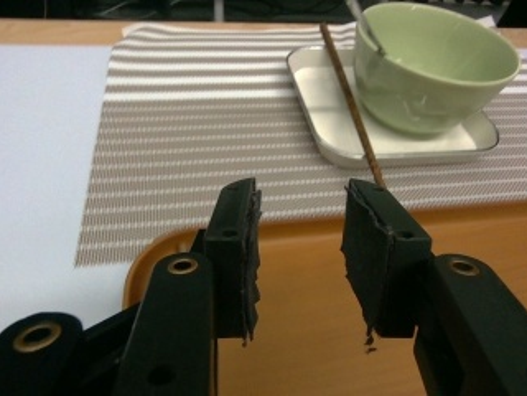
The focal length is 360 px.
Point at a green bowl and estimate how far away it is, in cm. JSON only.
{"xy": [448, 65], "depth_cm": 30.9}
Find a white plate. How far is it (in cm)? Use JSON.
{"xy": [457, 146], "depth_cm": 28.6}
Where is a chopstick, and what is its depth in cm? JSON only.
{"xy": [376, 170], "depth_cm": 23.2}
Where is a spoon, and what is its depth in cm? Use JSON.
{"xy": [369, 30], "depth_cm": 27.1}
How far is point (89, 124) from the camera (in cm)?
26.7
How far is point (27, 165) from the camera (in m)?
0.236
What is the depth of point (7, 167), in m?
0.234
